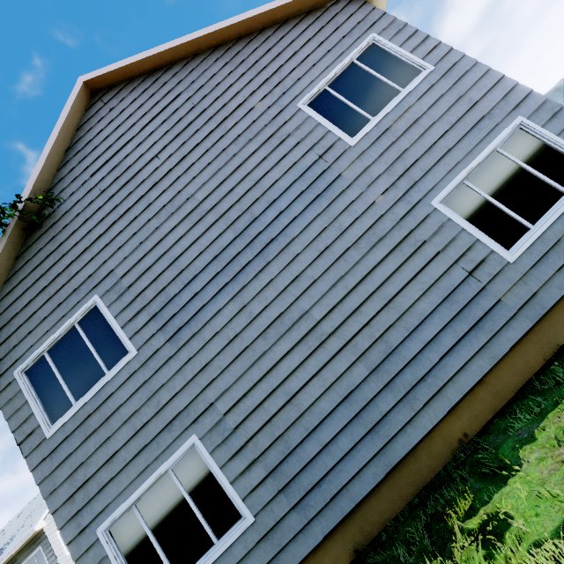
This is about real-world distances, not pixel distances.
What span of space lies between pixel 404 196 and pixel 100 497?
6.57m

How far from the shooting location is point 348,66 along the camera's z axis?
5.27 m

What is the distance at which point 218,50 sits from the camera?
5.86m

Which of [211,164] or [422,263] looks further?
[211,164]

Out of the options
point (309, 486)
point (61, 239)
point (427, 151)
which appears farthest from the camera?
point (61, 239)

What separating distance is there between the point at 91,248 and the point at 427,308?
591cm

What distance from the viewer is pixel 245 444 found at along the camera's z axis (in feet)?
13.3

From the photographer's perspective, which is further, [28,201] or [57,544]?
[57,544]

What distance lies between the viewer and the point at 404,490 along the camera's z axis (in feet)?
11.8

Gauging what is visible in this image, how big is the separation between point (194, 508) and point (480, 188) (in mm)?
6347

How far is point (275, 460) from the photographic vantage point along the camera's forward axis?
3934 mm

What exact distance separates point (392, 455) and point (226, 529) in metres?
2.51

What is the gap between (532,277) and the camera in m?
3.88

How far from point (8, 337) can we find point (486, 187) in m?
8.60

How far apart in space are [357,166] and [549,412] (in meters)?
4.08

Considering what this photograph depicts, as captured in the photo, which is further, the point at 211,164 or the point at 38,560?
the point at 38,560

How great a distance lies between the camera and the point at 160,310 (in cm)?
477

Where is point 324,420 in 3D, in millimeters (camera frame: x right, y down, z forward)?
(598, 1942, 3945)

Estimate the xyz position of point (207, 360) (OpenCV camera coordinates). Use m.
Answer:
(-1.17, 1.24, 4.42)

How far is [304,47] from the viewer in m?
5.50

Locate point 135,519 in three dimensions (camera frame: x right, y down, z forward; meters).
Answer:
(-2.15, 3.49, 4.14)

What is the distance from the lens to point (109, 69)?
5.92 metres

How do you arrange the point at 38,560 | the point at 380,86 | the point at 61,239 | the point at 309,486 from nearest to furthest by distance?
the point at 309,486 < the point at 380,86 < the point at 61,239 < the point at 38,560
